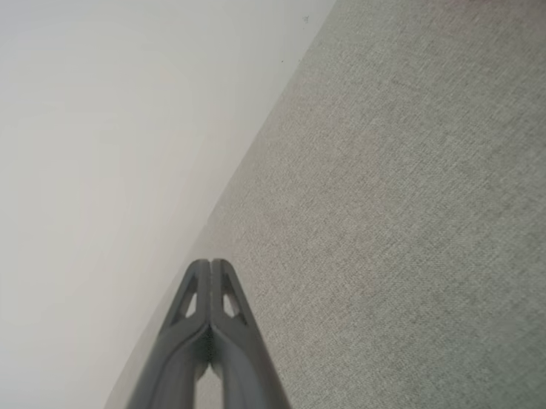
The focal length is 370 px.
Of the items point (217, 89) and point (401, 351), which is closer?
point (401, 351)

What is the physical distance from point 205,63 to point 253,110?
0.354 feet

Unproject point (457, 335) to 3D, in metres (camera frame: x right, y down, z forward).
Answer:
(0.071, 0.051, 0.156)

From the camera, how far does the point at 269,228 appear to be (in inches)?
11.65

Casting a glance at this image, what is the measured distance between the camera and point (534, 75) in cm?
16.8

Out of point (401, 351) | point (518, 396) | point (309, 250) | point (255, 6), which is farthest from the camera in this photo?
point (255, 6)

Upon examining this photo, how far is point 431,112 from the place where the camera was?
206mm

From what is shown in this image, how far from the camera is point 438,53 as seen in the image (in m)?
0.217

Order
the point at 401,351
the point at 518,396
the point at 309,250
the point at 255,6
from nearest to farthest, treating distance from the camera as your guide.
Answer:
the point at 518,396, the point at 401,351, the point at 309,250, the point at 255,6

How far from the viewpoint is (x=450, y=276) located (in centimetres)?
16.6

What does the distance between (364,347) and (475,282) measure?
0.194ft

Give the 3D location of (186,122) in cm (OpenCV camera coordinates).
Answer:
(-13.3, -12.7, 54.9)

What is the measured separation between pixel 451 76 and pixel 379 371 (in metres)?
0.150

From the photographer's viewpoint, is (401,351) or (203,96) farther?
(203,96)

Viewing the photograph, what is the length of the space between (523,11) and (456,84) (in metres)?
0.039

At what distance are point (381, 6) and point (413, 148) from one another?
0.477 ft

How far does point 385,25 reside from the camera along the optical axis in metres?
0.272

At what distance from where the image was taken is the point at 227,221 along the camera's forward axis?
1.253 feet

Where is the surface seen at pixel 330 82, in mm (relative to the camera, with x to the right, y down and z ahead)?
(44, -98, 305)

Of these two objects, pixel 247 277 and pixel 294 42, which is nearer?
pixel 247 277

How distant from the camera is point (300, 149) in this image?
30.4 cm

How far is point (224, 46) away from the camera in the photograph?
53.1 centimetres

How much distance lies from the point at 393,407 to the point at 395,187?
4.13 inches
